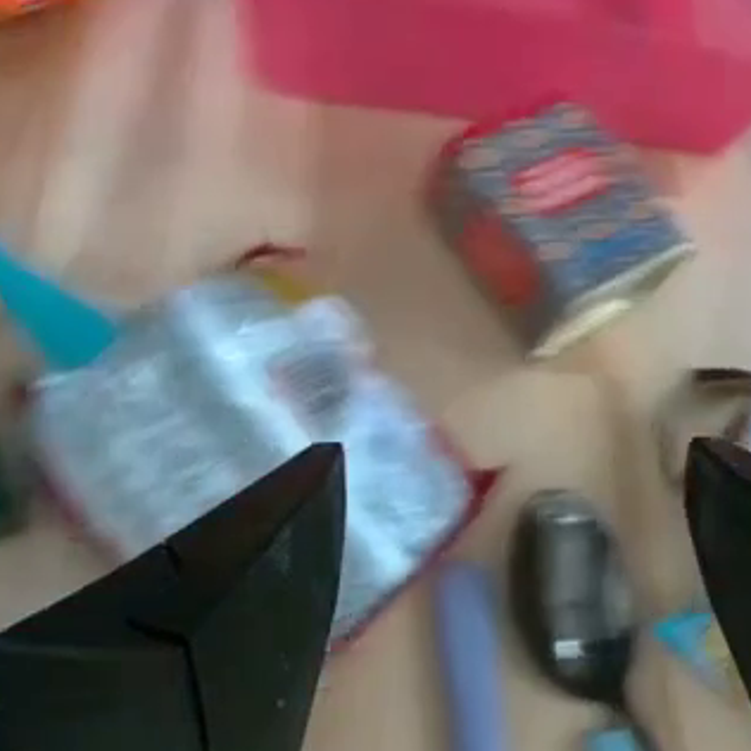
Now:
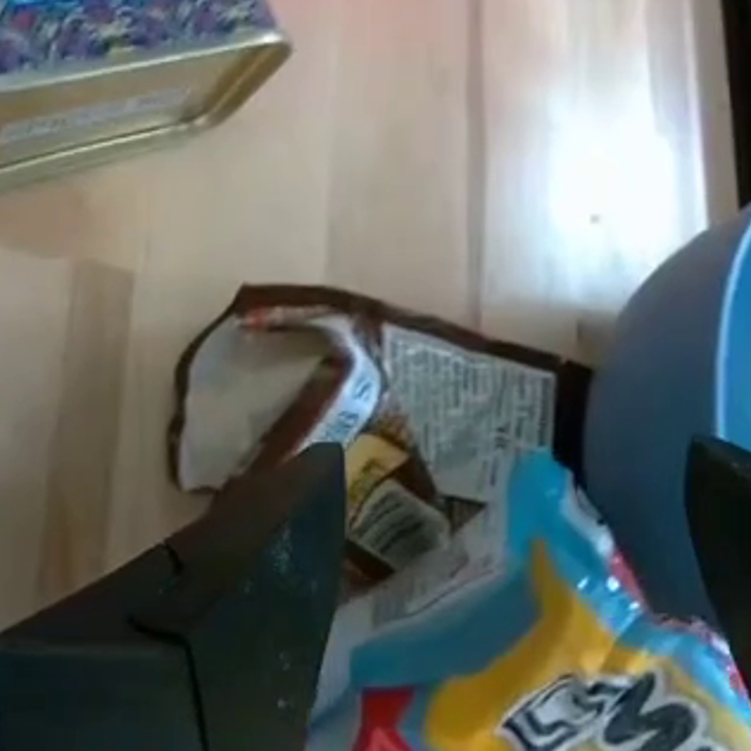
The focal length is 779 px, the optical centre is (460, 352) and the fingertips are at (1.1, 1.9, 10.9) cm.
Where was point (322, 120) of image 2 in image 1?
[693, 283]
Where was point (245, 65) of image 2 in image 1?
[666, 263]
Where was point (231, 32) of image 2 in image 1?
[669, 248]
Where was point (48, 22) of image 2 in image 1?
[602, 263]
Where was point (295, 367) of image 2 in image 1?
[732, 402]
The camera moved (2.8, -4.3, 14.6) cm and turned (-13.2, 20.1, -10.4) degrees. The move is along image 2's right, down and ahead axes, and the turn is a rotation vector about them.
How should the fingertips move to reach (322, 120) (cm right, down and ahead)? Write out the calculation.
In image 1: (693, 283)
Lens distortion: small
Without the rotation = (693, 283) rotated by (13.2, -20.1, 10.4) degrees = (442, 121)
Parallax in x = 442 − 322 = 120 px
Pixels from centre = 442 − 460 = -18 px
Depth = (focal length × move right − pixels from centre × move ahead) ÷ parallax = (779 × 2.8 − (-18) × 14.6) ÷ 120 = (2181.2 − (-262.8)) ÷ 120 = 2444 ÷ 120 = 20.4 cm
Right of the camera = (x − centre x) × depth ÷ focal length = (322 − 460) × 20.4 ÷ 779 = -3.6 cm
Down from the camera = (y − centre y) × depth ÷ focal length = (120 − 352) × 20.4 ÷ 779 = -6.1 cm
From the fingertips = (right, down, depth) − fingertips = (-3.6, -6.1, 20.4) − (1.1, 1.9, 10.9) = (-4.7, -8.0, 9.5) cm
Would the fingertips close on that exact spot? no
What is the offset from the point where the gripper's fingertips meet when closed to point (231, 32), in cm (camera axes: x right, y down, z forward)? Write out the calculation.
In image 1: (669, 248)
Lens distortion: small
Without the rotation = (669, 248) rotated by (13.2, -20.1, 10.4) degrees = (427, 79)
Parallax in x = 427 − 231 = 196 px
Pixels from centre = 427 − 460 = -33 px
Depth = (focal length × move right − pixels from centre × move ahead) ÷ parallax = (779 × 2.8 − (-33) × 14.6) ÷ 196 = (2181.2 − (-481.8)) ÷ 196 = 2663 ÷ 196 = 13.6 cm
Right of the camera = (x − centre x) × depth ÷ focal length = (231 − 460) × 13.6 ÷ 779 = -4.0 cm
Down from the camera = (y − centre y) × depth ÷ focal length = (32 − 352) × 13.6 ÷ 779 = -5.6 cm
From the fingertips = (right, down, depth) − fingertips = (-4.0, -5.6, 13.6) − (1.1, 1.9, 10.9) = (-5.1, -7.5, 2.7) cm
Would the fingertips close on that exact spot? no
